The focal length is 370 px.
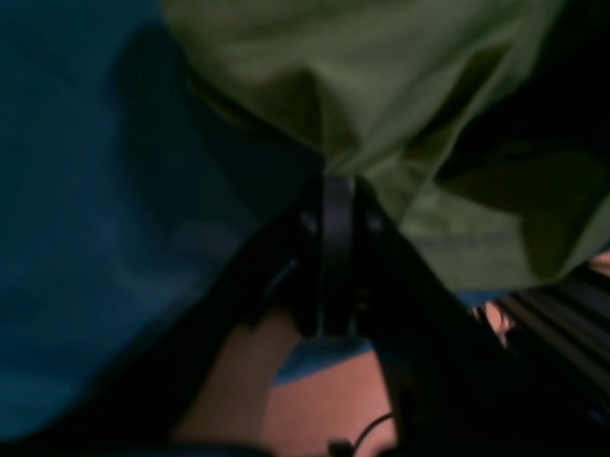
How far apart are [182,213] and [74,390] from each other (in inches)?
4.32

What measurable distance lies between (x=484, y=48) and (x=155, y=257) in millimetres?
157

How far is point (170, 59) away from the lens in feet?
0.504

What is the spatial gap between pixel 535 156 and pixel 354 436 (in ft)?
3.423

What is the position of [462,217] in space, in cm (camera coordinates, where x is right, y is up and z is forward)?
(6.2, 0.4, 14.0)

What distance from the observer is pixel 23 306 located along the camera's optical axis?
0.610ft

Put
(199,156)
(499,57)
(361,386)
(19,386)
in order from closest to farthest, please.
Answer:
(499,57) → (199,156) → (19,386) → (361,386)

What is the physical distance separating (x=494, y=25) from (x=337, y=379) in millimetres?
973

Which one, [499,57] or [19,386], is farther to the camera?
[19,386]

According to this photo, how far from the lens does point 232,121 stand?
0.155 metres

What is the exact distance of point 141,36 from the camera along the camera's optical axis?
0.153 m

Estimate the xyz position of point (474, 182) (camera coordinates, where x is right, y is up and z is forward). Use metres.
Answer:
(0.067, 0.018, 0.142)

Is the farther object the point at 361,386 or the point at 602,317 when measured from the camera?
the point at 361,386

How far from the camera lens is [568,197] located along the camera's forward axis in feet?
0.431

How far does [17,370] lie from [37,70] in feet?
0.468

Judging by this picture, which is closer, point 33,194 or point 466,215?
point 466,215

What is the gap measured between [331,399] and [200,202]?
95.7 centimetres

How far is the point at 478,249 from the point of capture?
0.138 metres

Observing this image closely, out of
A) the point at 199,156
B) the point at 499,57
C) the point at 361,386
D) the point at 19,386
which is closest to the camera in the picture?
the point at 499,57

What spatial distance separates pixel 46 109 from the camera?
0.165 metres

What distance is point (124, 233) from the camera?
17.2 cm

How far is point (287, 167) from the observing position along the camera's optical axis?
0.156m

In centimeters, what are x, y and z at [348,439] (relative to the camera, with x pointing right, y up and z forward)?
(12.1, -57.9, 99.5)
